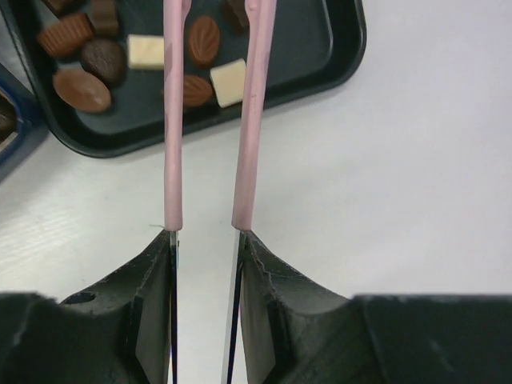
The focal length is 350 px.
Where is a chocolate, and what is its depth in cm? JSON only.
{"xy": [102, 54], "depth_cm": 22.8}
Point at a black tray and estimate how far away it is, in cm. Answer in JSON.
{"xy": [318, 32], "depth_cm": 27.6}
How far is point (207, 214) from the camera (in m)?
0.281
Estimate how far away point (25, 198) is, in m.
0.248
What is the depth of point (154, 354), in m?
0.083
